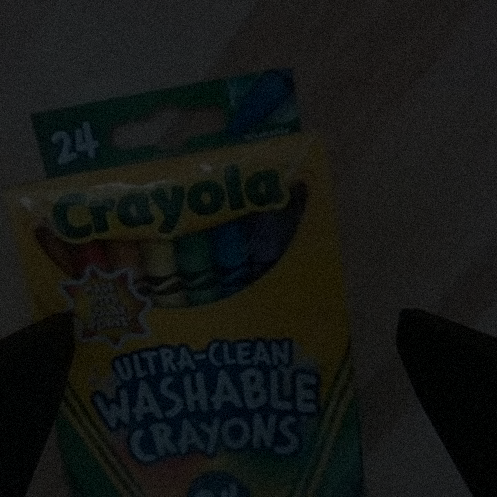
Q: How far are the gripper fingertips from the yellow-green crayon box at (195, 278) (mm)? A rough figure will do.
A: around 21 mm
